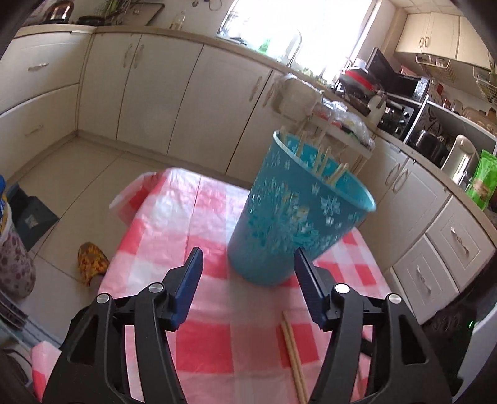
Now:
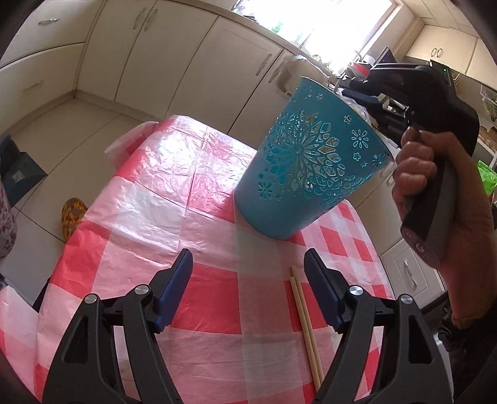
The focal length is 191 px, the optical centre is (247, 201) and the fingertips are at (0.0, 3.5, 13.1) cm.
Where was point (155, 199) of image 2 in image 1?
[155, 268]
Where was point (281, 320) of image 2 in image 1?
[271, 360]
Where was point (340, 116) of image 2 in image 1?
[306, 187]
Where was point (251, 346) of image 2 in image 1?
[243, 382]
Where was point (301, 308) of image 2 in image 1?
[290, 348]
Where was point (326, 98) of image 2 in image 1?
[293, 166]
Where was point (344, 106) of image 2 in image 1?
[310, 176]
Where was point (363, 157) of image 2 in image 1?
[336, 219]
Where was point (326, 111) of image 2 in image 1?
[294, 180]
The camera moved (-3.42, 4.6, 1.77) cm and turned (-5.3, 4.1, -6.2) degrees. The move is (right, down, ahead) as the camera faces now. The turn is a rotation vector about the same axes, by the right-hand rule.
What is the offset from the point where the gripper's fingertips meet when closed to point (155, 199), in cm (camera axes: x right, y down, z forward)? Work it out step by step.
Match in image 1: (155, 268)
Lens distortion: too large to triangulate
Estimated depth: about 16.2 cm
Right of the camera: about -8.5 cm
Down from the camera: about -0.3 cm
Offset = (right, down, depth) - fingertips = (-8.5, -0.3, 16.2) - (0.0, 3.5, 13.1) = (-8.5, -3.8, 3.1) cm
Would the fingertips close on that exact spot? no
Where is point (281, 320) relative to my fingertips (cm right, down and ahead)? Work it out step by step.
Match in image 1: (271, 360)
Lens distortion: too large to triangulate
Estimated depth: about 14.7 cm
Right of the camera: about 3.1 cm
Down from the camera: about 10.7 cm
Offset = (right, down, depth) - fingertips = (3.1, 10.7, 14.7) - (0.0, 3.5, 13.1) = (3.1, 7.2, 1.6) cm
Would the fingertips close on that exact spot? no
